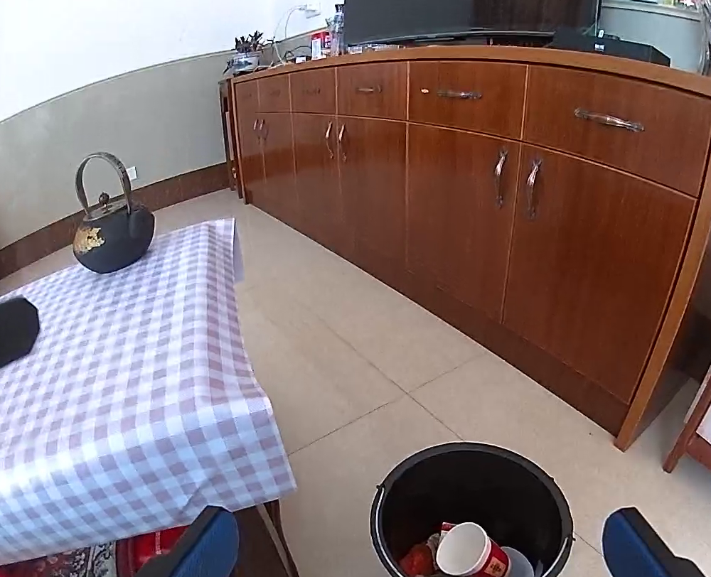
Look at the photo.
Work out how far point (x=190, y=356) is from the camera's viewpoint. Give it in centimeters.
Around 40.1 centimeters
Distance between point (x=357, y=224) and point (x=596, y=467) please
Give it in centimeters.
Around 107.6 centimeters
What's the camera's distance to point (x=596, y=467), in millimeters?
Around 739 millimeters
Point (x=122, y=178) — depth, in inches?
Around 23.1 inches
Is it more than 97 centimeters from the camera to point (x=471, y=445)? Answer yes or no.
No
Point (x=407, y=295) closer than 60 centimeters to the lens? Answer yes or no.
No
